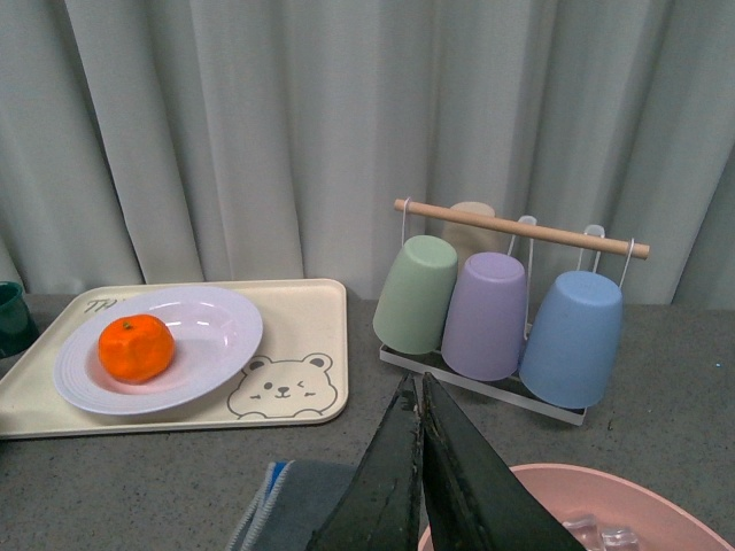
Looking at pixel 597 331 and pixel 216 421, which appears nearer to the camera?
pixel 597 331

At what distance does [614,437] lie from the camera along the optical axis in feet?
1.45

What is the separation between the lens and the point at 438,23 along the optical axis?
50.8 cm

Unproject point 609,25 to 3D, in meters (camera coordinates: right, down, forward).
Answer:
(0.264, -0.280, 0.496)

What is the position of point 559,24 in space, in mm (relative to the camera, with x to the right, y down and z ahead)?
(219, -293, 517)

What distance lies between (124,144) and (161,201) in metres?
0.08

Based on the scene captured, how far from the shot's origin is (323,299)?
653 millimetres

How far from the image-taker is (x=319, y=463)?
39.5 cm

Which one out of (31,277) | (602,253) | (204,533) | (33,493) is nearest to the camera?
(204,533)

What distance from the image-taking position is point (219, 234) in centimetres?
63.3

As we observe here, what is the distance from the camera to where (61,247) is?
0.63 meters

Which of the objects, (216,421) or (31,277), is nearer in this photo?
(216,421)

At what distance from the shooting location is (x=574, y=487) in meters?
0.30

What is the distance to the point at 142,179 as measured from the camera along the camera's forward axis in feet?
1.83

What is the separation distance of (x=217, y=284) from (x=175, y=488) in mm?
330

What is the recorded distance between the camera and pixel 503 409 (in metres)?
0.48

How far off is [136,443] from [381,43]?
0.48 metres

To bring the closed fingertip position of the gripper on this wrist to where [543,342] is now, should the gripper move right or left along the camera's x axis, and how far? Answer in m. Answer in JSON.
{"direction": "right", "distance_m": 0.146}

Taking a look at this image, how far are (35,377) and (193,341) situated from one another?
0.17 meters

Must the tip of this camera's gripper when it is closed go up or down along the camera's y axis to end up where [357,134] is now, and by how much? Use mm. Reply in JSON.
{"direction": "up", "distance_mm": 196}

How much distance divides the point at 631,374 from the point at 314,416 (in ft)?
1.19

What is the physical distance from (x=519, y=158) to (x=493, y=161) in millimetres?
39

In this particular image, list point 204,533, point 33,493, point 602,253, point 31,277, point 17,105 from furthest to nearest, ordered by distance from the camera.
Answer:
point 31,277, point 17,105, point 602,253, point 33,493, point 204,533

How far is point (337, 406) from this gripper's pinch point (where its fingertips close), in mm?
391

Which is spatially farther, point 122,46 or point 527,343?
point 122,46

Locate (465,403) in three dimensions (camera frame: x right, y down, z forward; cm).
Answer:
(10.3, 12.9, 48.2)

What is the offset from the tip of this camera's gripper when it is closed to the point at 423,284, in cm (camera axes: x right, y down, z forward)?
(4.4, -2.0, 32.8)
